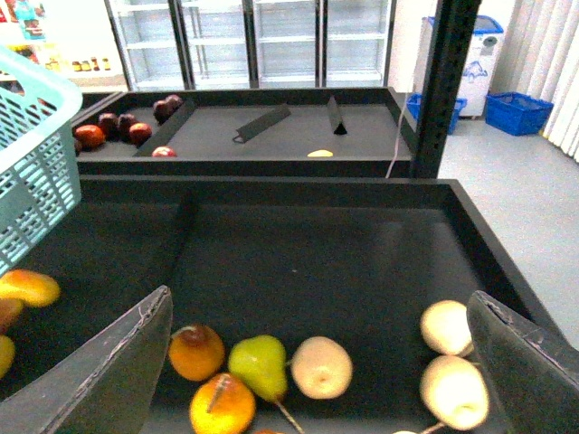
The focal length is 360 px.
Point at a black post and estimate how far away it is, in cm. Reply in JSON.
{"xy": [447, 81], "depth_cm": 72.5}
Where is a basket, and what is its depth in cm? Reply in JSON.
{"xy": [32, 180], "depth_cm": 37.5}
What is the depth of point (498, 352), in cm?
8.6
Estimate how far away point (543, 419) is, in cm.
7.4
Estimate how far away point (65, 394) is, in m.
0.062
